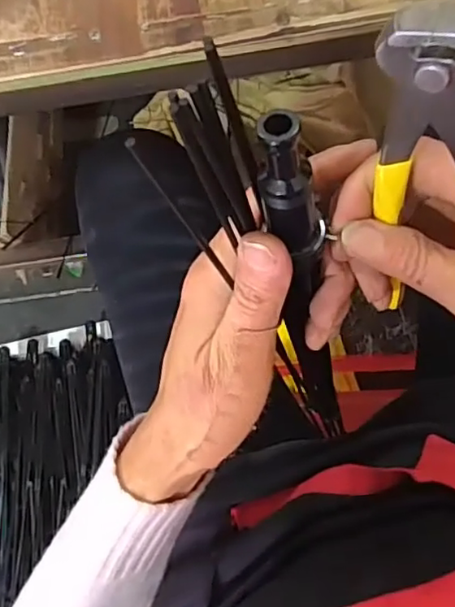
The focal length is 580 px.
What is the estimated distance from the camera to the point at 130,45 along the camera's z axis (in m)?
0.388

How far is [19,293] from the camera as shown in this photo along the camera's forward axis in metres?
1.186

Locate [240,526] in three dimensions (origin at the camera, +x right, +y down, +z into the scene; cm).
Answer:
(1.1, 16.6, 44.9)

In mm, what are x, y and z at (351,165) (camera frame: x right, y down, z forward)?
(50, -56, 227)

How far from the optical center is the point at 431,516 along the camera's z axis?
0.398 metres

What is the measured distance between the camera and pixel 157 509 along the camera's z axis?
27.2 cm

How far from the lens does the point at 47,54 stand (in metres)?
0.395

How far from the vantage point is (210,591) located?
1.436 feet

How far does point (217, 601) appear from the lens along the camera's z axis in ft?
1.428

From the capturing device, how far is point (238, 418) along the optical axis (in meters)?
0.243

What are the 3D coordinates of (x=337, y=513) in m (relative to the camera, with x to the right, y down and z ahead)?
(0.081, 0.149, 0.426)

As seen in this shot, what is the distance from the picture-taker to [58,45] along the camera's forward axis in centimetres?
39.5
